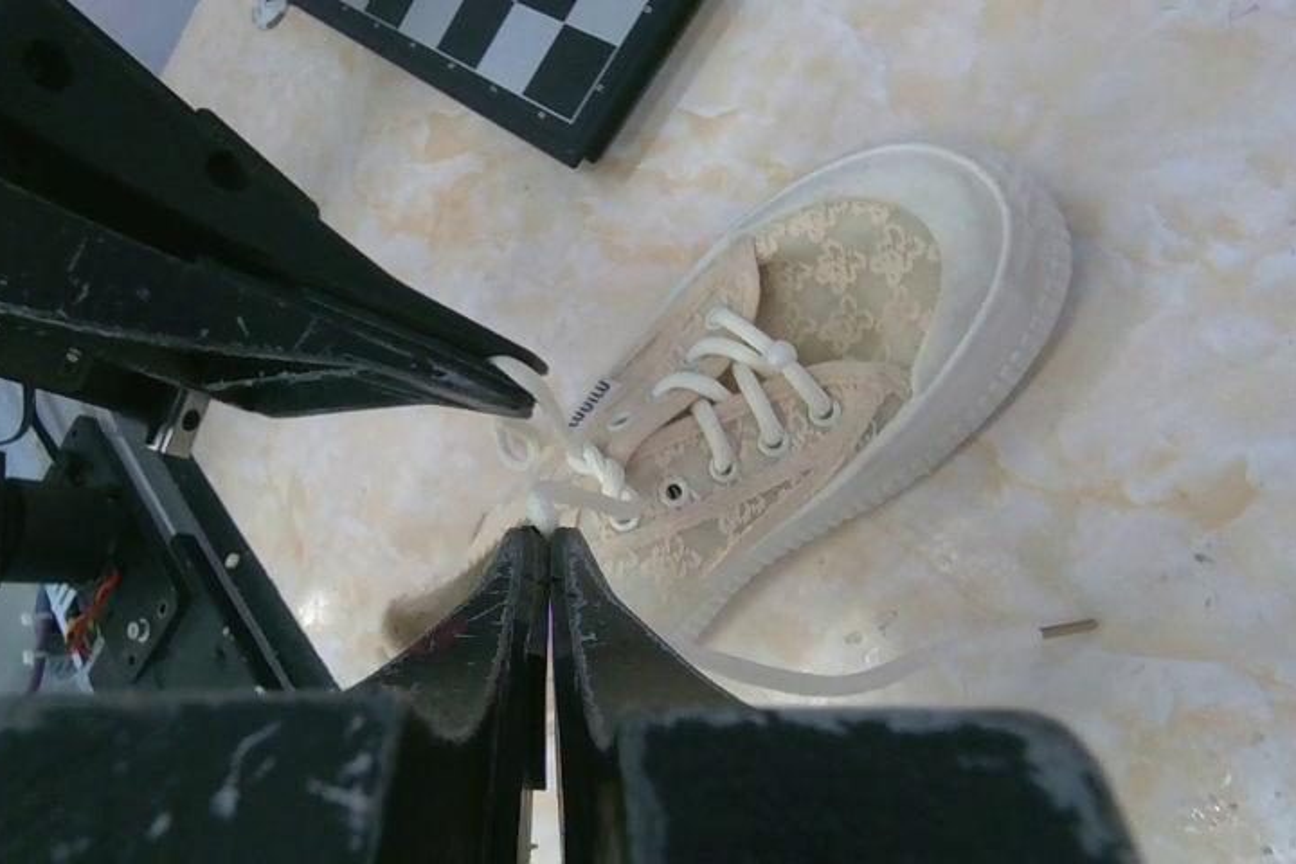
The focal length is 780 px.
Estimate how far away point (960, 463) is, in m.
0.24
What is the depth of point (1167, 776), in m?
0.20
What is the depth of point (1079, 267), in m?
0.23
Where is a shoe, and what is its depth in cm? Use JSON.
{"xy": [841, 342], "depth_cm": 22.8}
